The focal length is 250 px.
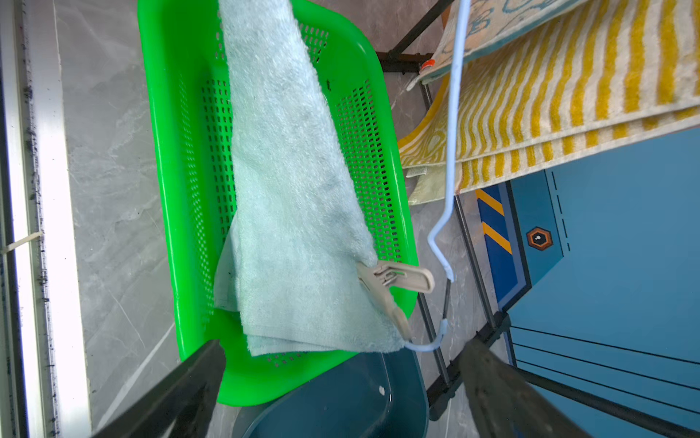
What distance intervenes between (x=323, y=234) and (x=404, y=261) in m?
0.17

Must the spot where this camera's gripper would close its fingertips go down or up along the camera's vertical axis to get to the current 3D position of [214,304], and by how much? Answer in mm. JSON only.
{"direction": "down", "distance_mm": 39}

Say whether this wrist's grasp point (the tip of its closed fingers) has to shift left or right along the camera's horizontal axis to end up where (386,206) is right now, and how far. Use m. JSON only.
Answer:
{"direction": "right", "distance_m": 0.059}

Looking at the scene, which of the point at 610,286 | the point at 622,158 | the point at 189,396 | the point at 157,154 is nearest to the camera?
the point at 189,396

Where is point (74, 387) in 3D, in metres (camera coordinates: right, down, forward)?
(-0.240, 0.145, 0.219)

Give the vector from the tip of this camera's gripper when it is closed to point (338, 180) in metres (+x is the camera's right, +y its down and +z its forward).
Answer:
(-0.004, -0.070, 0.060)

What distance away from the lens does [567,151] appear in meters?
0.22

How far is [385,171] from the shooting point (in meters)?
0.34

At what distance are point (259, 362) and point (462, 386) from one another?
1.489ft

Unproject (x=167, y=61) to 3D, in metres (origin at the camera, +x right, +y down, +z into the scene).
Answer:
(-0.149, -0.120, 0.208)

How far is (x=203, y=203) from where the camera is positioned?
0.28m

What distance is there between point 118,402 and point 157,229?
154 mm

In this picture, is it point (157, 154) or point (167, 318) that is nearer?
point (157, 154)

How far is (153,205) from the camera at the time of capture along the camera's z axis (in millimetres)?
264

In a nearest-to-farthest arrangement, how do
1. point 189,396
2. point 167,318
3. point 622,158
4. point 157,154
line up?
1. point 189,396
2. point 157,154
3. point 167,318
4. point 622,158

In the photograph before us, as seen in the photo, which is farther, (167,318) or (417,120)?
(417,120)

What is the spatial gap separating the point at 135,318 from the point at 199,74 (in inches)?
10.32

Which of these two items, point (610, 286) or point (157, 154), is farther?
point (610, 286)

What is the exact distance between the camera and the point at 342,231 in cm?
17.0

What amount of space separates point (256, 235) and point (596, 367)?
662mm

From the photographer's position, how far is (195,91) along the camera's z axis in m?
0.29

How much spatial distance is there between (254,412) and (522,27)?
430 millimetres

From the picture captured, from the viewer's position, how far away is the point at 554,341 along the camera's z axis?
20.30 inches

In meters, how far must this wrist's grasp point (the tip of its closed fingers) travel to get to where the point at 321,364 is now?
0.17

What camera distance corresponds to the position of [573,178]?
46.2 centimetres

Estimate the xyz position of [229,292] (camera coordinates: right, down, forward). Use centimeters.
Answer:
(-12.6, 8.1, 27.2)

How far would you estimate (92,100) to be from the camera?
249 millimetres
